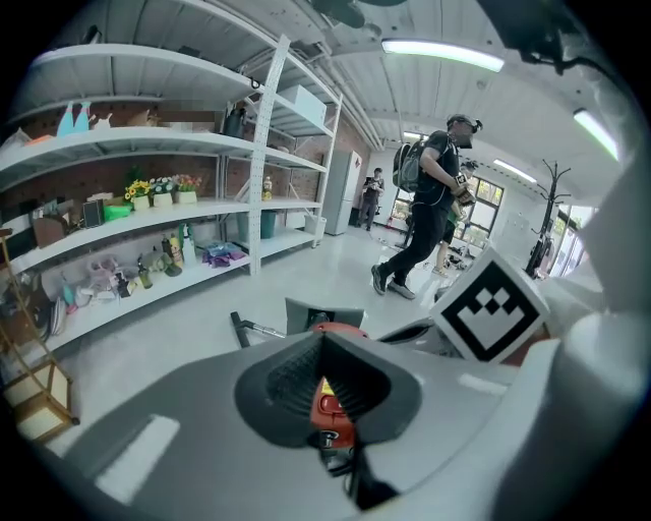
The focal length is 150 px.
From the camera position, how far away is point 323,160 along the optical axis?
2338 mm

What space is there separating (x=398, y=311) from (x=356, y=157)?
7.772 ft

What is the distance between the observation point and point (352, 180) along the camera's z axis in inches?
94.31

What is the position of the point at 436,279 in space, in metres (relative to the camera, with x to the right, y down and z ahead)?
(1.520, 0.237, 1.815)

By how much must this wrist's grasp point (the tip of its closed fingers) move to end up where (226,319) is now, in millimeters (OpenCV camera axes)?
(-577, 277, 662)

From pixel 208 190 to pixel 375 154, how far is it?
493.2 cm

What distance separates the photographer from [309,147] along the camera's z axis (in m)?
2.00

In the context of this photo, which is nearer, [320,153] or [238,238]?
[238,238]

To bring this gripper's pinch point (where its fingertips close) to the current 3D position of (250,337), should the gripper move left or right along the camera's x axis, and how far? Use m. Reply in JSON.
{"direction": "left", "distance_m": 0.391}

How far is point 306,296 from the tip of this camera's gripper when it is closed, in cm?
102.7

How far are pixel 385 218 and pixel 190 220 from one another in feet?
16.42

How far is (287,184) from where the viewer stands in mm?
1923

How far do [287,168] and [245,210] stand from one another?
1231mm

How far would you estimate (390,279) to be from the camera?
159.0cm

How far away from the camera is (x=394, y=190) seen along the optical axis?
440.1 centimetres

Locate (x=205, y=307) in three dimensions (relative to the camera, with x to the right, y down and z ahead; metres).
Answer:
(-0.736, 0.285, 0.795)

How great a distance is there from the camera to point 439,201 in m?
0.96

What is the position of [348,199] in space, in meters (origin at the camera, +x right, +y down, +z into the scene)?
(0.410, -1.080, 2.551)

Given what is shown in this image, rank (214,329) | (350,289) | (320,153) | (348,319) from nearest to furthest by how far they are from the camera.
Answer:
(348,319) → (214,329) → (350,289) → (320,153)

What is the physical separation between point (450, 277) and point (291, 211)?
260.4 cm

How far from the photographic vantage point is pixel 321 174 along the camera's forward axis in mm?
2421

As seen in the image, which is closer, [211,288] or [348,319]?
[348,319]

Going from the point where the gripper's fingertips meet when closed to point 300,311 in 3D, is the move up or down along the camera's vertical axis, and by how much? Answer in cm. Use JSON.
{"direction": "down", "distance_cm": 10.7}

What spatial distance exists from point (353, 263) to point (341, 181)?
4.500 ft

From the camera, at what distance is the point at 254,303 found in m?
0.94

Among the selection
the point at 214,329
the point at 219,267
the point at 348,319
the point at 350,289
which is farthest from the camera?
the point at 350,289

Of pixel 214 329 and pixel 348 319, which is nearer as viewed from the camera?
pixel 348 319
